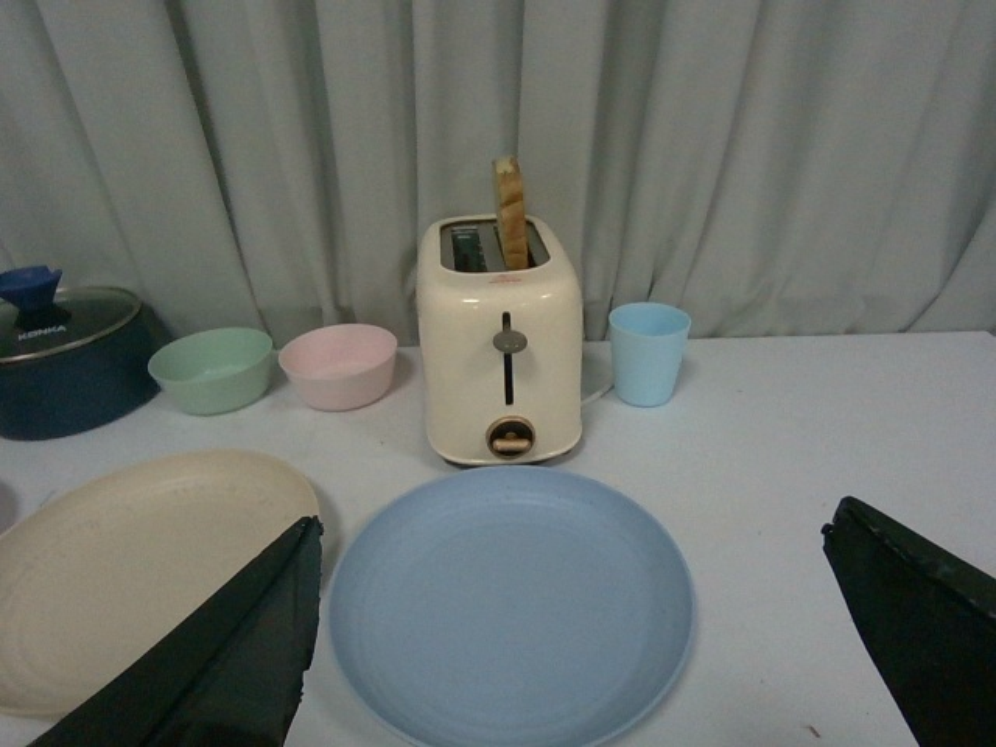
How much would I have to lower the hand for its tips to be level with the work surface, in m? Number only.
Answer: 0.260
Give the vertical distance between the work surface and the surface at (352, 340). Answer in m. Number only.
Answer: 0.033
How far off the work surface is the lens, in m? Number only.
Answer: 0.330
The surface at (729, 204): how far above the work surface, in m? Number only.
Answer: 0.164
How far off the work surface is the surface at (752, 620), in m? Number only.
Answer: 0.000
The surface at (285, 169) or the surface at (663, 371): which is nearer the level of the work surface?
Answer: surface at (663, 371)
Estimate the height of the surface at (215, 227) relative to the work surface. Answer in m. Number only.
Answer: 0.158
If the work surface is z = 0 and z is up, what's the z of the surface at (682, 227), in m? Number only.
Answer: 0.142
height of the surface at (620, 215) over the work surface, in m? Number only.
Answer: 0.153
